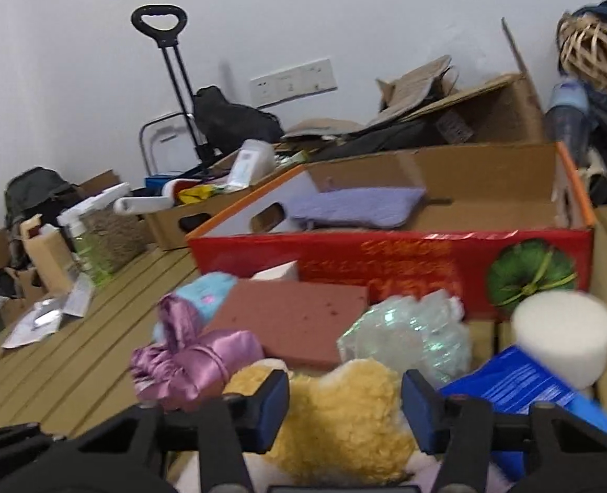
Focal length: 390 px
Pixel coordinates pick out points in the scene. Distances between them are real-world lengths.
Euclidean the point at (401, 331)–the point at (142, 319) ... 12.5 in
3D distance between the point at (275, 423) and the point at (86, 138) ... 65.7 in
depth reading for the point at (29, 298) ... 35.4 in
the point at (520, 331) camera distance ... 7.0 in
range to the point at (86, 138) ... 55.4 in
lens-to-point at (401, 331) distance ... 7.0 in
